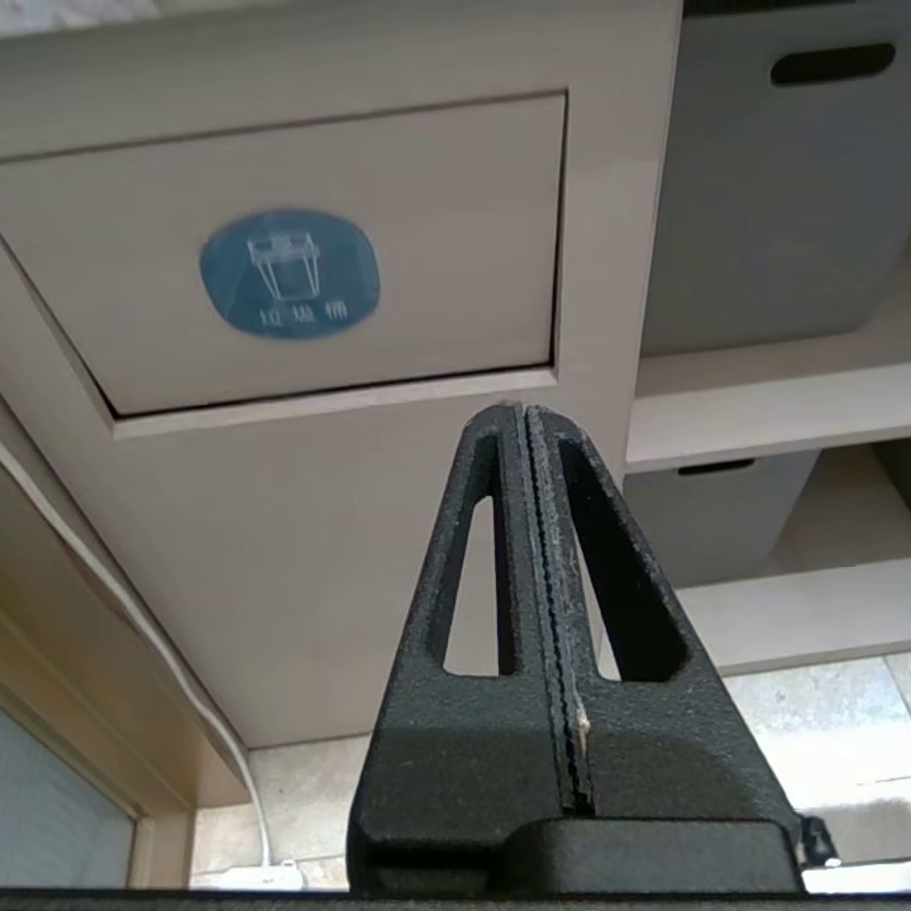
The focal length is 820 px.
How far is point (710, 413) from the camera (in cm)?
67.7
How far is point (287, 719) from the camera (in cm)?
87.3
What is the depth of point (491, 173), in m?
0.43
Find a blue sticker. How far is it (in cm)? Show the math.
Position in the image: (290, 261)
Edges: (201, 275), (378, 275)
Size in the image = 378 - 201 = 177 px
True size ≈ 9.8 cm
Distance = focal length × true size / size in the image = 820 × 9.8 / 177 = 45.4 cm
